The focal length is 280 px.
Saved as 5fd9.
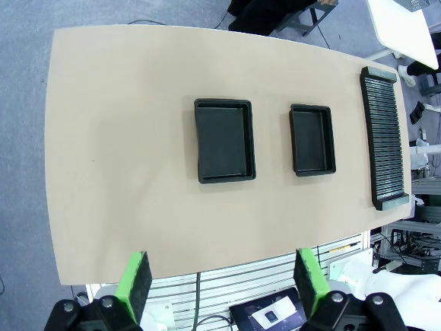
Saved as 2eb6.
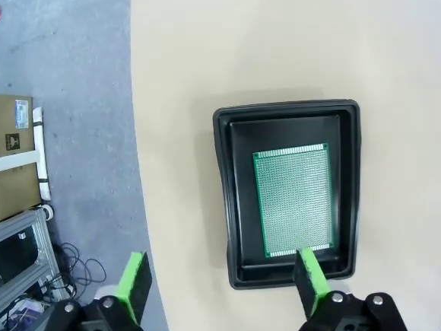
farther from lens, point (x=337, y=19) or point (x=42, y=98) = point (x=42, y=98)
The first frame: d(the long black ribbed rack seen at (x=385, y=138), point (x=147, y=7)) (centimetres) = 147
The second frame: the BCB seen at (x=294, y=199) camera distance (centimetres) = 28
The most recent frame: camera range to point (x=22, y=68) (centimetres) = 115
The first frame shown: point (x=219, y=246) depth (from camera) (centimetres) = 64
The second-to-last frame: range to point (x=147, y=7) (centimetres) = 145
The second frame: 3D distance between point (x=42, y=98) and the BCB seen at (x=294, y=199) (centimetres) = 139
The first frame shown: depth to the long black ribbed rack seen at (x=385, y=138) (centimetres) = 82
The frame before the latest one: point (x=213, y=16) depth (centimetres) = 160
